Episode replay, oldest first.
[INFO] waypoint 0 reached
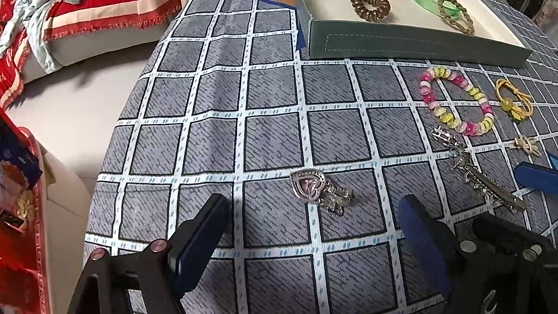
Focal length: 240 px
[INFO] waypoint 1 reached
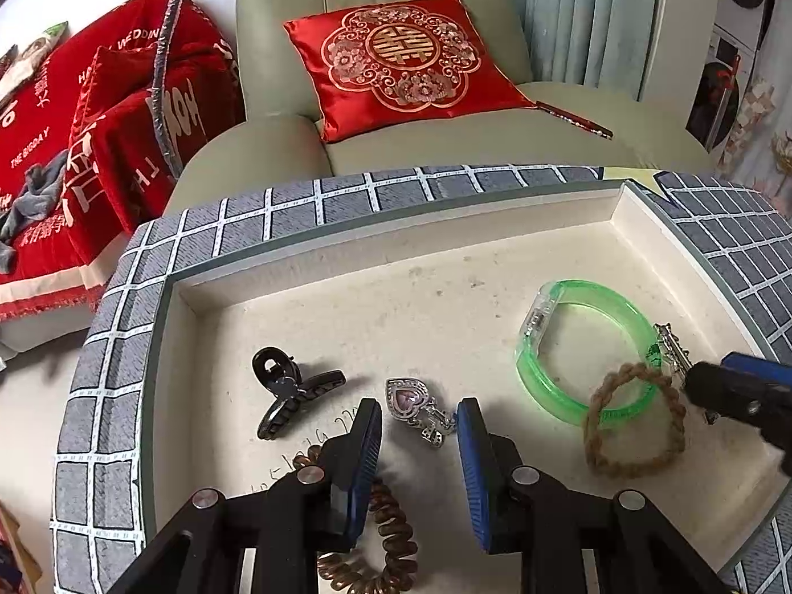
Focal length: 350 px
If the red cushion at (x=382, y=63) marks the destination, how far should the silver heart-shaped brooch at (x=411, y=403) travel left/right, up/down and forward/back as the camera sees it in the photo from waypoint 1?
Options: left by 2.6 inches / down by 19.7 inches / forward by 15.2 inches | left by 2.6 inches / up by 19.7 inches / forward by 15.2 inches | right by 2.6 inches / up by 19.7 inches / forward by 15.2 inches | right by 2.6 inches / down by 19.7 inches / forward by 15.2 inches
left by 2.6 inches / up by 19.7 inches / forward by 15.2 inches
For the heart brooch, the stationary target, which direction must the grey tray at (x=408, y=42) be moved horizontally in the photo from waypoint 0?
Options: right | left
left
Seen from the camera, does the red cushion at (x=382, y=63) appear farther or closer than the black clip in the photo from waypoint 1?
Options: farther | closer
farther
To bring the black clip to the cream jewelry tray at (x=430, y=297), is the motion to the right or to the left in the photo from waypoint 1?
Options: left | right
right
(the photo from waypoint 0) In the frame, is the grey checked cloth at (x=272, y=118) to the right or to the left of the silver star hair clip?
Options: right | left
left
